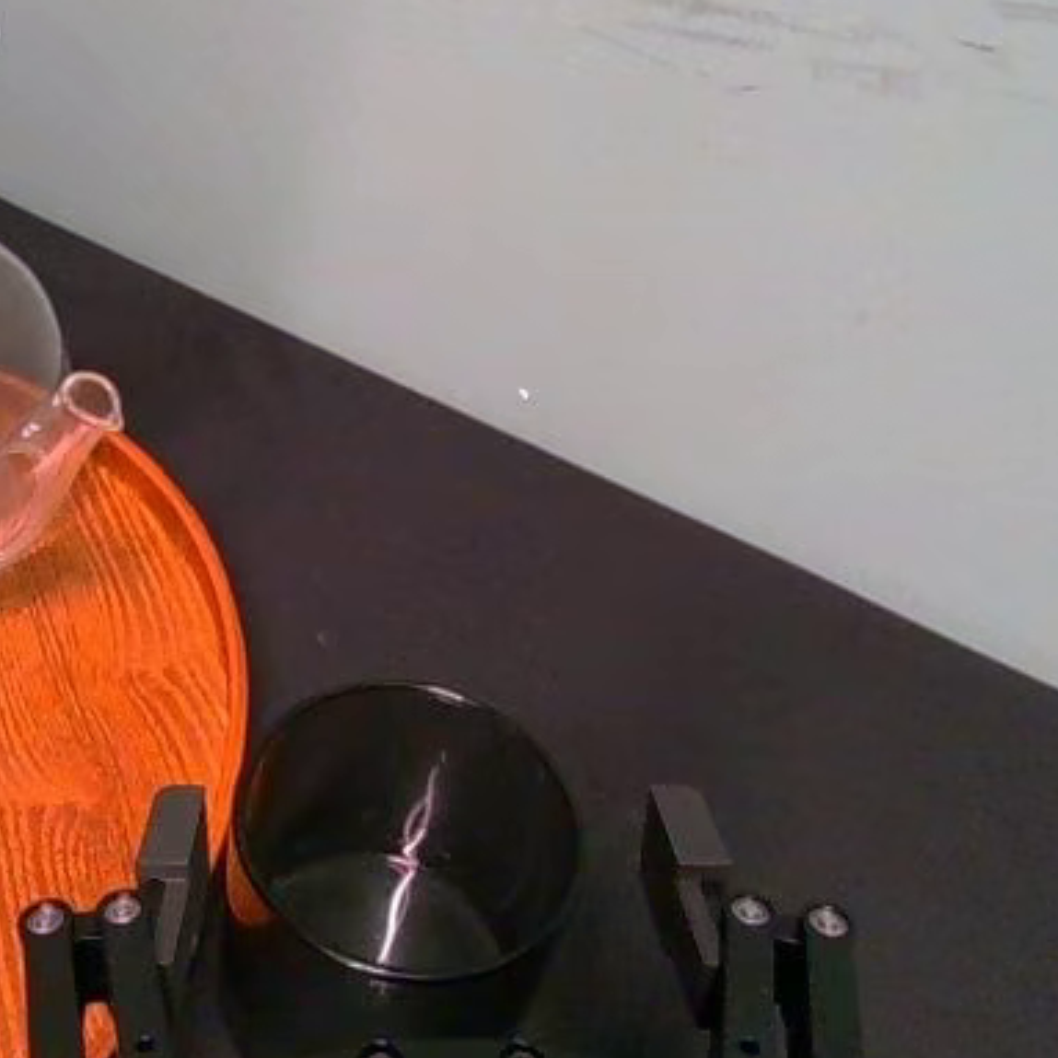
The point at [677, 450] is 1.9 cm above the table.
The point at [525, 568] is 0.0 cm above the table.
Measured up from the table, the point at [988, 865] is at 0.0 cm.
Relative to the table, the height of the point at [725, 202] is 10.8 cm.
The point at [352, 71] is 11.1 cm above the table.
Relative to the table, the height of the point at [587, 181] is 10.0 cm.
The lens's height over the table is 22.4 cm.
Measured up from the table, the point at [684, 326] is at 6.4 cm.
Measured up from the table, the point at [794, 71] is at 15.1 cm.
